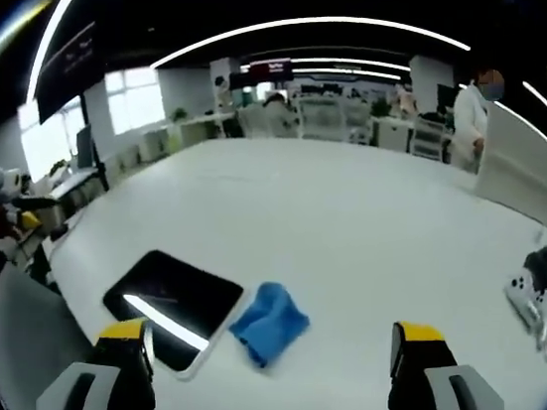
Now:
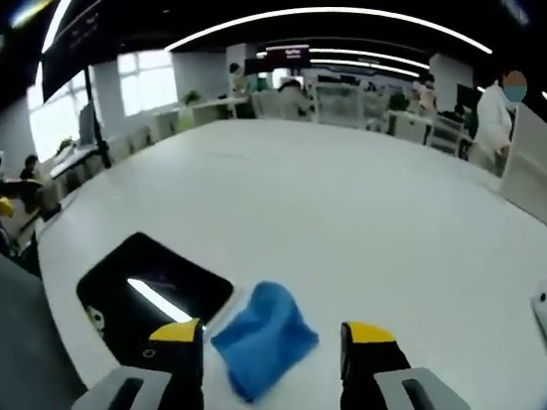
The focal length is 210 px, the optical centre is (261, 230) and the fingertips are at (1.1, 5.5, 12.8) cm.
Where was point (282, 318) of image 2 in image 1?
[281, 307]
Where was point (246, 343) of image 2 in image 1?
[256, 327]
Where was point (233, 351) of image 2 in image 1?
[248, 331]
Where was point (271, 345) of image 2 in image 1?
[274, 327]
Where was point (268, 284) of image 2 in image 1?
[270, 284]
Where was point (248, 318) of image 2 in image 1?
[257, 308]
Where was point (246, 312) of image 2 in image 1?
[255, 304]
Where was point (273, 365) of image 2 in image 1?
[277, 339]
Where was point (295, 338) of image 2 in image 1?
[291, 320]
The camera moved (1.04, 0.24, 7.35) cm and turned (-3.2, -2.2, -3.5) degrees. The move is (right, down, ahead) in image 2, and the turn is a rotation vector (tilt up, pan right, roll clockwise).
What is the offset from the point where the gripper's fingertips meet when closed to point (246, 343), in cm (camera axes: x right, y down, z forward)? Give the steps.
Same point in image 1: (256, 327)
Lens distortion: too large to triangulate
Depth by eye ≈ 15.6 cm
Right of the camera ≈ -1.2 cm
Down from the camera ≈ 9.4 cm
Offset = (right, down, depth) - fingertips = (-1.2, 9.4, 15.6) - (1.1, 5.5, 12.8) = (-2.3, 3.9, 2.8) cm
Would the fingertips close on that exact spot? no
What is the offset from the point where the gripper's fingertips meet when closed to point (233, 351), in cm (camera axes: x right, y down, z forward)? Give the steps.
Same point in image 1: (248, 331)
Lens distortion: too large to triangulate
Depth by eye ≈ 14.9 cm
Right of the camera ≈ -2.3 cm
Down from the camera ≈ 9.9 cm
Offset = (right, down, depth) - fingertips = (-2.3, 9.9, 14.9) - (1.1, 5.5, 12.8) = (-3.4, 4.4, 2.1) cm
Would the fingertips close on that exact spot? no
